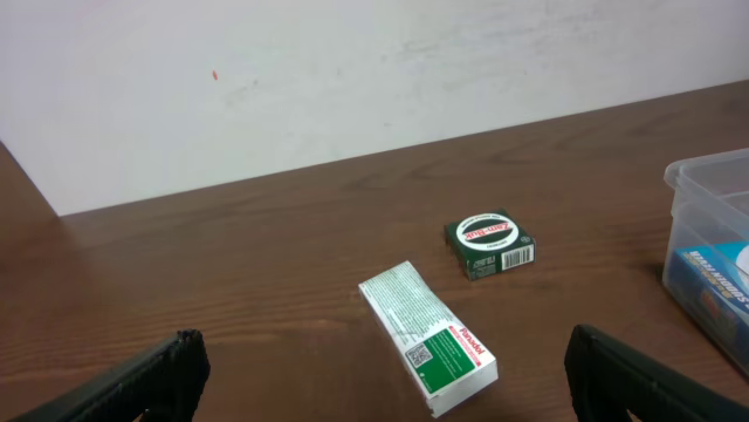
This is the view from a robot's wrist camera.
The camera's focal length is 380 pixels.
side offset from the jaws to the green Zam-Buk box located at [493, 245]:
right 103mm
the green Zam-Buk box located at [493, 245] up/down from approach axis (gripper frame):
down 102mm
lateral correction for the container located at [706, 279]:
right
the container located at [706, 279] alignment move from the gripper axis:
right 215mm; down 75mm
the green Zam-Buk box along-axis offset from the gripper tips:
217mm
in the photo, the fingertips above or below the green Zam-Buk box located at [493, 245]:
below
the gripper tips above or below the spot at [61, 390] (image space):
above
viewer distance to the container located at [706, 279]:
245mm
